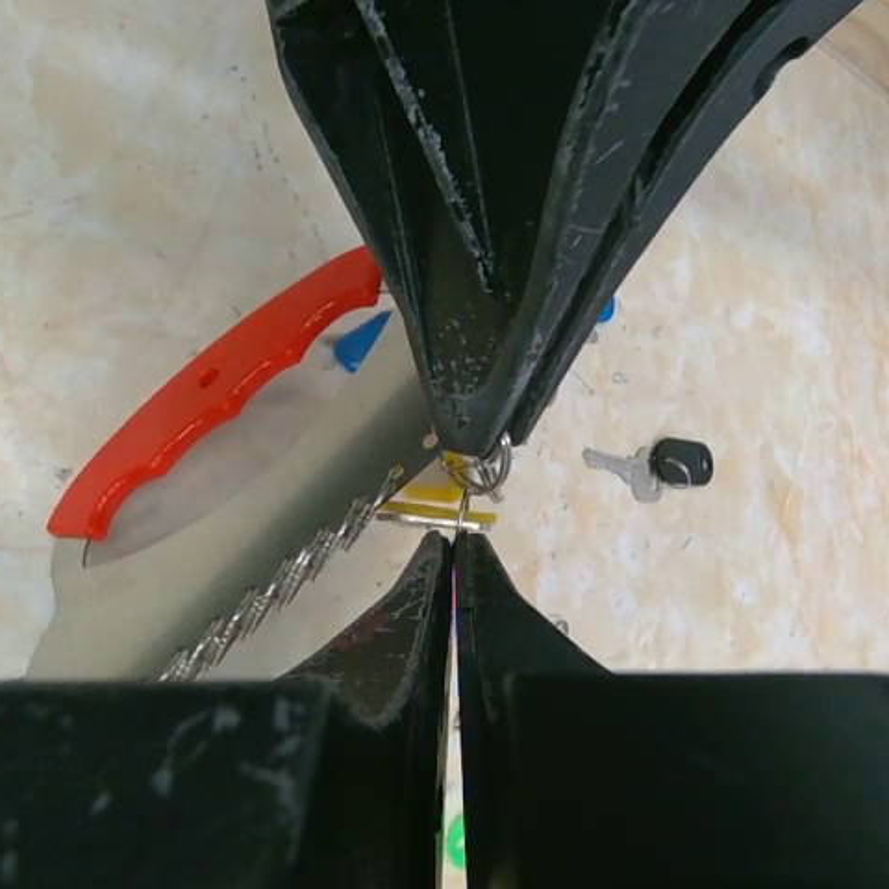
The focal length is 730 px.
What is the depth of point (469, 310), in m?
0.12
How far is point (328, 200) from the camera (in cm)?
25.2
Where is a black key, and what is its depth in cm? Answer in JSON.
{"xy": [682, 462], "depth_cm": 35.0}
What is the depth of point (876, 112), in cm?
51.6
